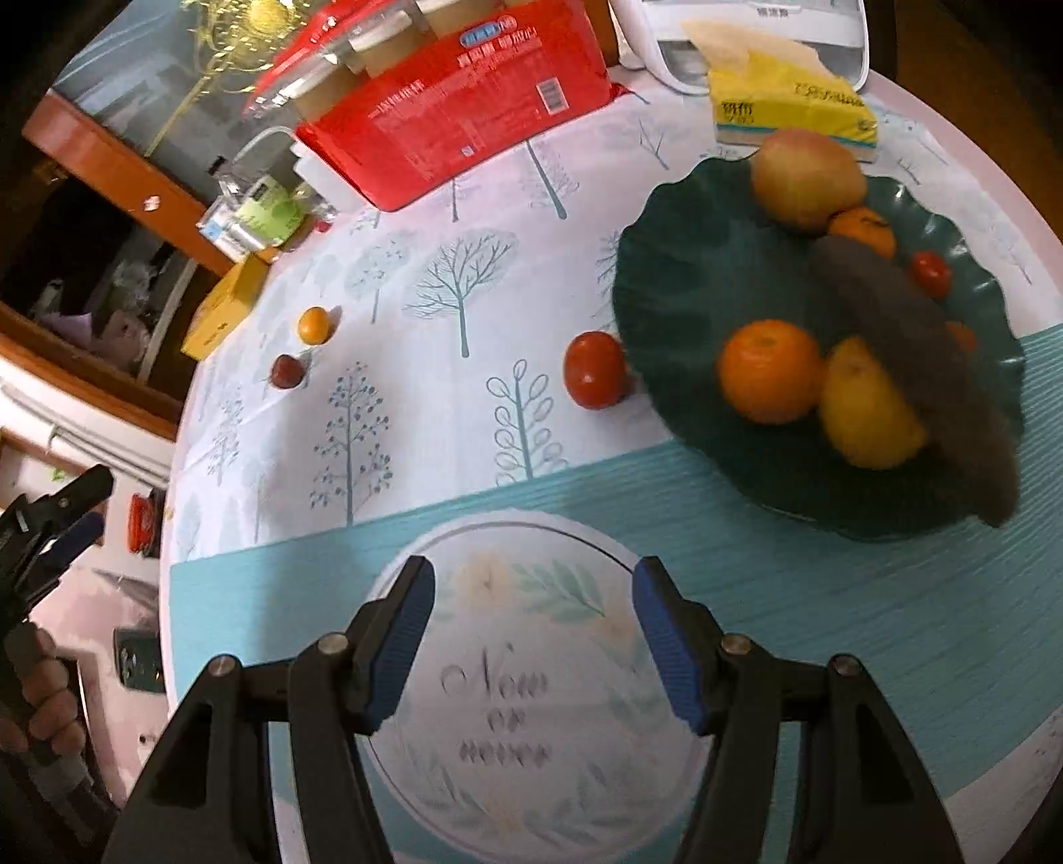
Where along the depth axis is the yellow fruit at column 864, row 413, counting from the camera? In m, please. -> 0.109 m
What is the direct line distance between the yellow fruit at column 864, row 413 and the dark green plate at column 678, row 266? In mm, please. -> 129 mm
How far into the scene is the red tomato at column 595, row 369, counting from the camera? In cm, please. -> 17.8 cm
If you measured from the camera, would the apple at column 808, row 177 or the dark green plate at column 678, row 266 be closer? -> The apple
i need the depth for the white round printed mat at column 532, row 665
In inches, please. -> 6.9 in
